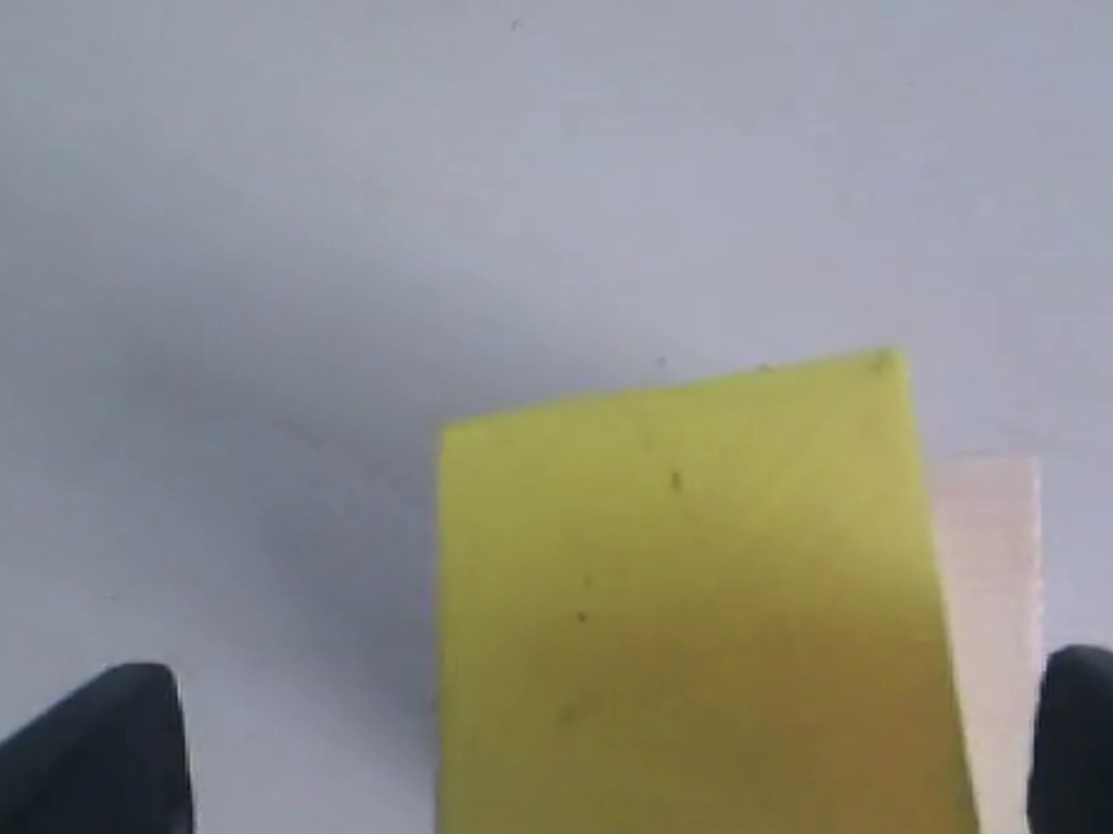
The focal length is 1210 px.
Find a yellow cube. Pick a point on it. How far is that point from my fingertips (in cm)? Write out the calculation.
Where the fingertips would meet: pixel (611, 749), depth ≈ 12.0 cm
Yellow cube: pixel (702, 711), depth ≈ 14.1 cm
Ahead = object depth - fingertip depth = 14.1 - 12.0 = 2.1 cm
Right of the fingertips ≈ 1.1 cm
Down from the fingertips ≈ 0.2 cm
Distance = sqrt(ahead^2 + right^2 + down^2) = sqrt(2.1^2 + 1.1^2 + 0.2^2) = 2.4 cm
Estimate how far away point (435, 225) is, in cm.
35.2
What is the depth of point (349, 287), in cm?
35.3
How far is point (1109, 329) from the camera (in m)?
0.28
